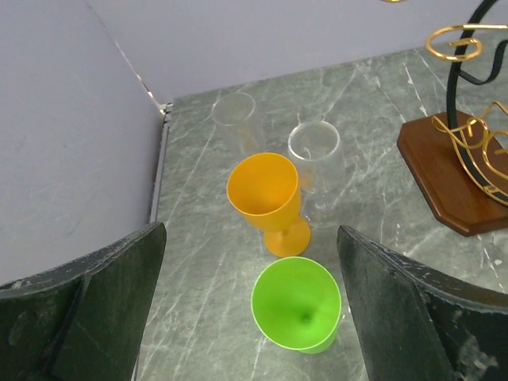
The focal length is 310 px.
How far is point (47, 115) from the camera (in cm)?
40.3
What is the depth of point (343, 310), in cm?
42.3
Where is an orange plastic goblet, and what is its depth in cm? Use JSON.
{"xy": [263, 190], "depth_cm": 41.6}
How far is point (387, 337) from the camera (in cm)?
9.2
